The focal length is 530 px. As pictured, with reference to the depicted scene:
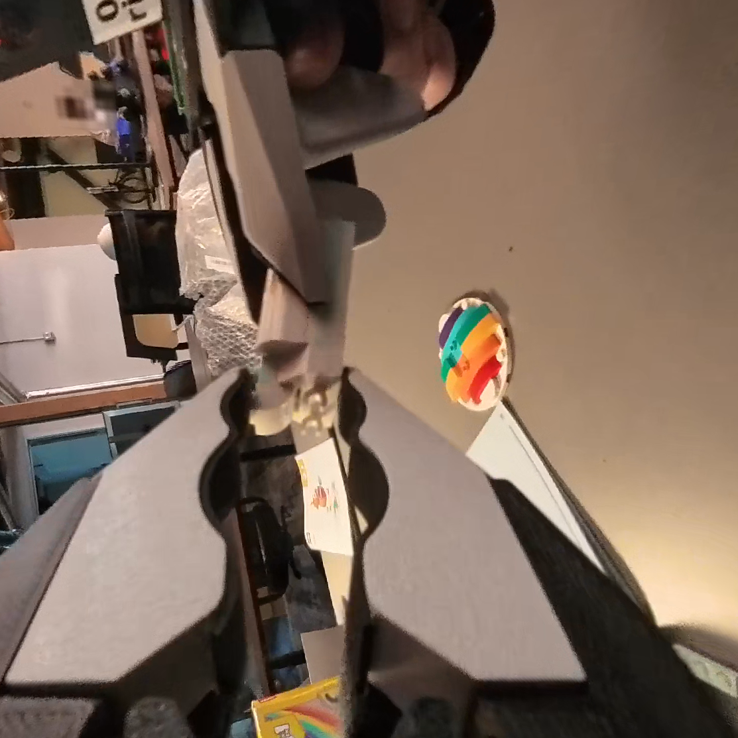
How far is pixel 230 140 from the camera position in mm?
144

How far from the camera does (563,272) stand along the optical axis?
0.835ft

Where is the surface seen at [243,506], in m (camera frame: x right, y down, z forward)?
(-0.764, 0.840, 3.041)

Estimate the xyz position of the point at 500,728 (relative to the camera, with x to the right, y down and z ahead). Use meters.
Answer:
(0.015, 0.041, 0.058)

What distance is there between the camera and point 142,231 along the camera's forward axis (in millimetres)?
2108

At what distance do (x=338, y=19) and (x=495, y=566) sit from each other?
0.149 metres

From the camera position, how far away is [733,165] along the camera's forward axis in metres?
0.189

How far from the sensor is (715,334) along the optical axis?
0.197 m

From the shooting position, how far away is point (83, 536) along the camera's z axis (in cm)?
7.5

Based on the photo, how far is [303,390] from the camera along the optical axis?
13.4 cm

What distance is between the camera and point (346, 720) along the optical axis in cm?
39.9

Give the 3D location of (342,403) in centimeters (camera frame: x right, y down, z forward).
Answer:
(-0.8, 0.9, 13.1)

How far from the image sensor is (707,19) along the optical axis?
194 millimetres
